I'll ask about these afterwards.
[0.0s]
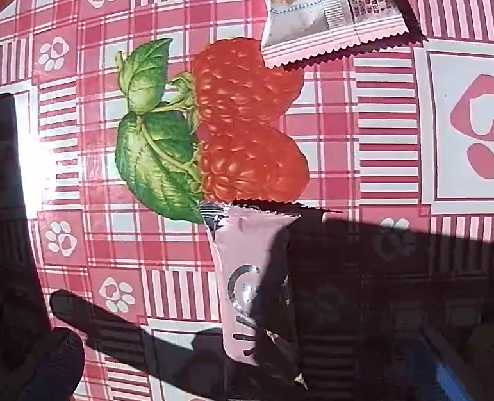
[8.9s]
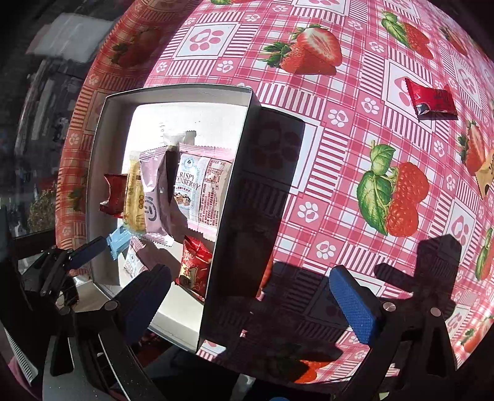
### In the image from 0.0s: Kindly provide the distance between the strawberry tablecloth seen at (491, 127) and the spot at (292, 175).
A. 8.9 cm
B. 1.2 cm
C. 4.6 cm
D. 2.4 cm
A

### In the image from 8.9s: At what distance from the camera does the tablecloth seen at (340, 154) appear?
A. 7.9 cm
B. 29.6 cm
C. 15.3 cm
C

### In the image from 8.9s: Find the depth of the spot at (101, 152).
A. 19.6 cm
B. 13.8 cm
A

